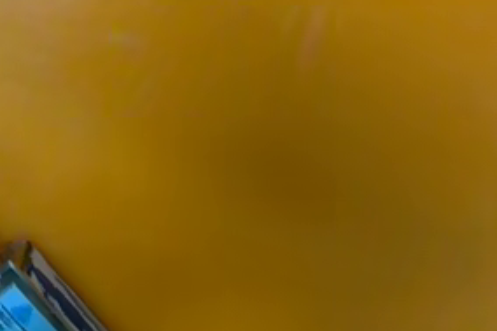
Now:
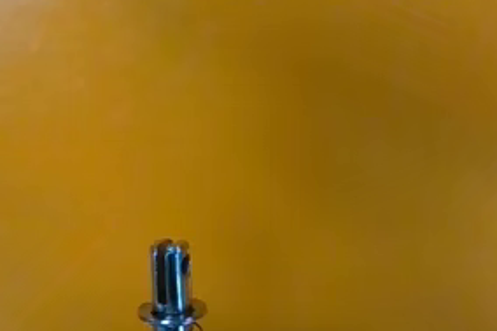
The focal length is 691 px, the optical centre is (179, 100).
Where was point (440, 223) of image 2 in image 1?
[361, 318]
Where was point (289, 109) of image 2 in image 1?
[186, 190]
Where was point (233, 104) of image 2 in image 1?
[121, 184]
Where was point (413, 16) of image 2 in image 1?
[324, 84]
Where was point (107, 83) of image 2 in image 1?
out of view
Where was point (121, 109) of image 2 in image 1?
out of view
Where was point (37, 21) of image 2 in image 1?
out of view
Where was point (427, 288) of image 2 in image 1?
out of view
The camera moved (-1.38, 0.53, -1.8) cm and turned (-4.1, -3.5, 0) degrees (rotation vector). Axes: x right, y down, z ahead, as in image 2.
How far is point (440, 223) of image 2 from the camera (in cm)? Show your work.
Same point in image 1: (361, 318)
Lens distortion: small
Without the rotation = (361, 318) rotated by (4.1, 3.5, 0) degrees = (403, 268)
Parallax in y = 268 - 223 = 45 px
Pixels from centre = 268 - 100 = 168 px
Depth = (focal length * move down - pixels from centre * move ahead) / parallax = (691 * 0.53 - 168 * (-1.8)) / 45 = (366.23 - (-302.4)) / 45 = 668.63 / 45 = 14.9 cm
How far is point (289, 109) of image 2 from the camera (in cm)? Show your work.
Same point in image 1: (186, 190)
Lens distortion: small
Without the rotation = (186, 190) rotated by (4.1, 3.5, 0) degrees = (228, 140)
Parallax in x = 228 - 289 = -61 px
Pixels from centre = 228 - 179 = 49 px
Depth = (focal length * move right - pixels from centre * move ahead) / parallax = (691 * (-1.38) - 49 * (-1.8)) / (-61) = (-953.58 - (-88.2)) / (-61) = -865.38 / (-61) = 14.2 cm
